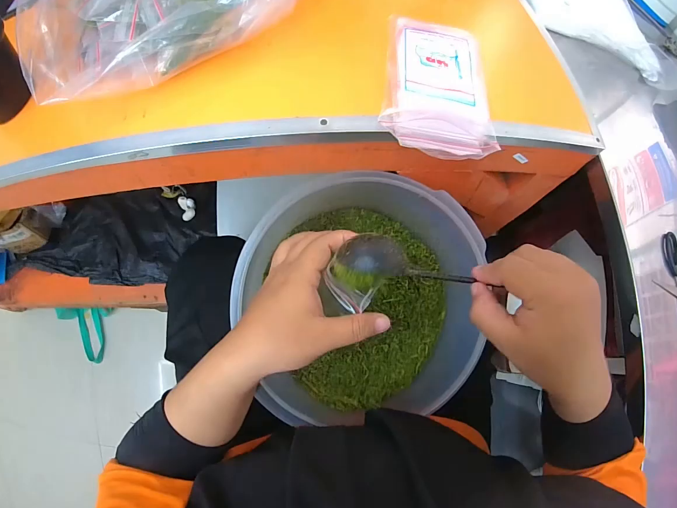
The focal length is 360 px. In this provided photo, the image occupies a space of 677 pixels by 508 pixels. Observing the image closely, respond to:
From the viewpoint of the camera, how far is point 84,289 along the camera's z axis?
35.42 inches

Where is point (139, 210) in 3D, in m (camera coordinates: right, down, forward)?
(-0.607, -0.132, 0.975)

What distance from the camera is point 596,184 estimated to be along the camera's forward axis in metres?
0.336

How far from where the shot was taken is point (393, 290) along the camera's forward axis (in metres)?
0.441

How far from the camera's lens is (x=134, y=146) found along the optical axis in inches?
9.97

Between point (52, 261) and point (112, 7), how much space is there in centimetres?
101.7

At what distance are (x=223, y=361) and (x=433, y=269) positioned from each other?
0.277 m

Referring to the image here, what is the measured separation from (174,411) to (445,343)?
0.305m

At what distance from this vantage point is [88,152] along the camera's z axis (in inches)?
9.91

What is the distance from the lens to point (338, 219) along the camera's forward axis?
1.476ft

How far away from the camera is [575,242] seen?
513 mm

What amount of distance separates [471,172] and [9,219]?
1130mm

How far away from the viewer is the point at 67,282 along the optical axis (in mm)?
890

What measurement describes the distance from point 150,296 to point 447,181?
84.6cm

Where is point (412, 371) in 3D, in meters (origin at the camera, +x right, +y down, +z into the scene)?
(0.086, 0.136, 0.396)

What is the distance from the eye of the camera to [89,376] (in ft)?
3.206

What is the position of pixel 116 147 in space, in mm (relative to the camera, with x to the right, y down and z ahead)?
(-186, -89, 252)

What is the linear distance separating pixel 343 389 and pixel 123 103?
361 mm
